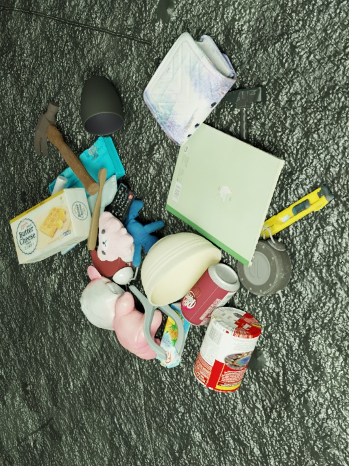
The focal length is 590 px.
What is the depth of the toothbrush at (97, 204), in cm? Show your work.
Edge pixels: (103, 168), (90, 250)
Actual size across the view ≈ 16.8 cm
Size in pixels = sqrt((103 - 90)^2 + (250 - 168)^2) = 83 px
Depth = focal length * actual size / size in pixels = 590 * 16.8 / 83 = 119.4 cm
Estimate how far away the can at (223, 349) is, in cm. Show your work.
Edge pixels: (241, 310), (212, 389)
Actual size across the view ≈ 14.4 cm
Size in pixels = sqrt((241 - 212)^2 + (389 - 310)^2) = 84 px
Depth = focal length * actual size / size in pixels = 590 * 14.4 / 84 = 101.1 cm
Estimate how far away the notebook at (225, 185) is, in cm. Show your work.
Edge pixels: (246, 142), (204, 236)
Actual size across the view ≈ 17.6 cm
Size in pixels = sqrt((246 - 204)^2 + (236 - 142)^2) = 103 px
Depth = focal length * actual size / size in pixels = 590 * 17.6 / 103 = 100.8 cm
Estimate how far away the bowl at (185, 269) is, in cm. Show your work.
Edge pixels: (147, 299), (208, 240)
Actual size across the view ≈ 14.8 cm
Size in pixels = sqrt((208 - 147)^2 + (299 - 240)^2) = 85 px
Depth = focal length * actual size / size in pixels = 590 * 14.8 / 85 = 102.7 cm
